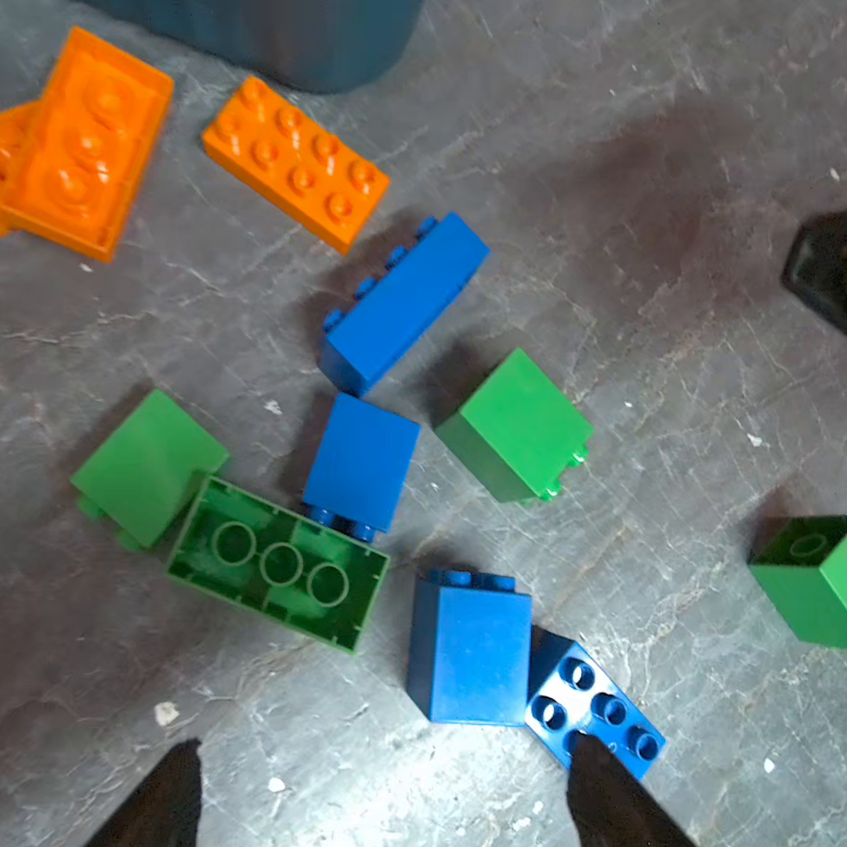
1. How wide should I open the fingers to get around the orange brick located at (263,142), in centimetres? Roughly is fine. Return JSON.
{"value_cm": 3}
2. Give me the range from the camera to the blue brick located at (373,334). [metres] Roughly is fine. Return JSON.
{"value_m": 0.17}
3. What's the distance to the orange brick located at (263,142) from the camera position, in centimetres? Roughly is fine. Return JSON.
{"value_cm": 19}
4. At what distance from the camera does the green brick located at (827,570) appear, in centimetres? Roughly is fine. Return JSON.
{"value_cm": 19}
